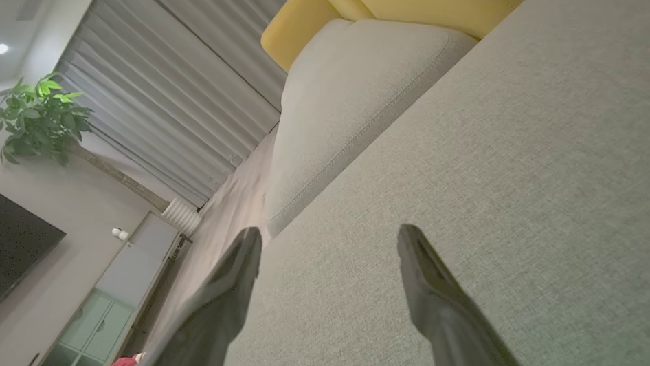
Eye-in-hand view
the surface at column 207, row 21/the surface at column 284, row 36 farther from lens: The surface at column 207, row 21
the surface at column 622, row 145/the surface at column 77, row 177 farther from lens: The surface at column 77, row 177
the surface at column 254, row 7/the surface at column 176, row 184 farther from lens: The surface at column 176, row 184
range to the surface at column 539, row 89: 0.26 metres
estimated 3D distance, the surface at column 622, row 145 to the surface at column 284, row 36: 2.88 metres
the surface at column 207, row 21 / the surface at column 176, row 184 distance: 1.89 metres
